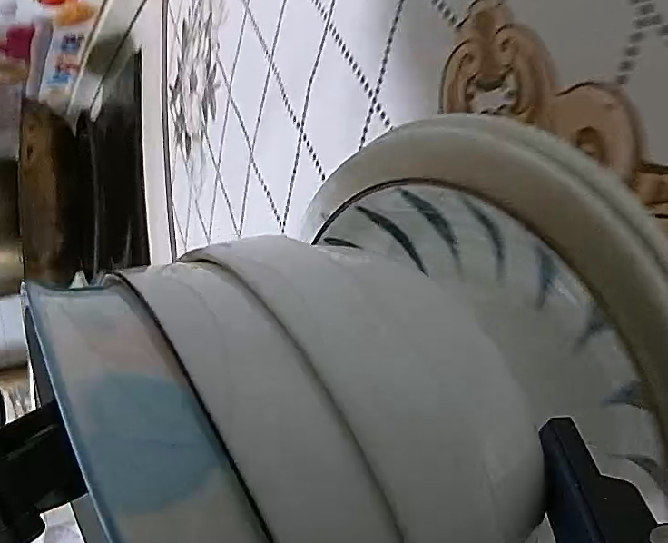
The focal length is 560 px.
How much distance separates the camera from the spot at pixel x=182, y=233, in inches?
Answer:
19.3 in
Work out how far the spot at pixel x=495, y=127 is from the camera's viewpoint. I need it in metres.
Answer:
0.139 m
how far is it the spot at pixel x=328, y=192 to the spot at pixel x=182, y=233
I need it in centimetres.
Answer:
32.3 cm
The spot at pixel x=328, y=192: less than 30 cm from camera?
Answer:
Yes
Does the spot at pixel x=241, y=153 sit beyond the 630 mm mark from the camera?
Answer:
No
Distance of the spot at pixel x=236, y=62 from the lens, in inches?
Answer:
14.2 in
